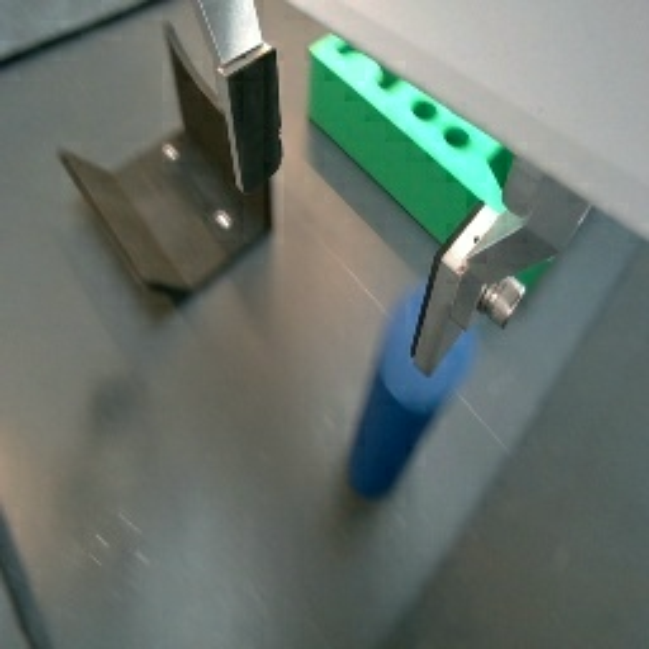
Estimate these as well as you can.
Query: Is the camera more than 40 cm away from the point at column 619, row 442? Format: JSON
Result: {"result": false}
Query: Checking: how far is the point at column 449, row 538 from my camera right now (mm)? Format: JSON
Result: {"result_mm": 230}
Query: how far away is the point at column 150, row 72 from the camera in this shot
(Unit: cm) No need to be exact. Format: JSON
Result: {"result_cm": 39}
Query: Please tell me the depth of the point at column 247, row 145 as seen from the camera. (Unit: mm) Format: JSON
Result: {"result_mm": 141}
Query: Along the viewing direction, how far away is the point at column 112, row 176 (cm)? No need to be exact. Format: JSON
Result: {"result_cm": 32}
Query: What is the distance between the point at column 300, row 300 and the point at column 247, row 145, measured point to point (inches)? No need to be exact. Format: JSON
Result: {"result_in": 6}
